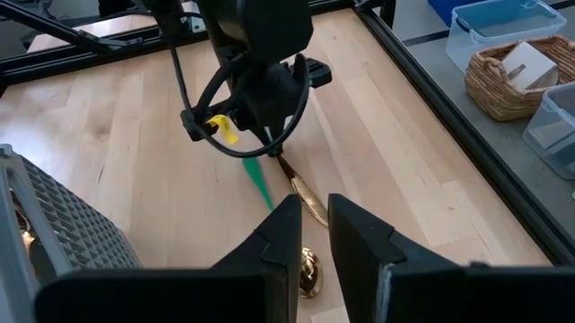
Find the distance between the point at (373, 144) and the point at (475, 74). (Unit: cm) Around 135.9 cm
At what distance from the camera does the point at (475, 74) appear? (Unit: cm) Around 141.4 cm
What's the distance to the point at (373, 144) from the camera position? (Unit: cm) Around 39.4 cm
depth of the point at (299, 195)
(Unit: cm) Around 36.1 cm
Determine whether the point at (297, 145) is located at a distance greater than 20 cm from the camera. Yes
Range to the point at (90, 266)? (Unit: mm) Around 201 mm
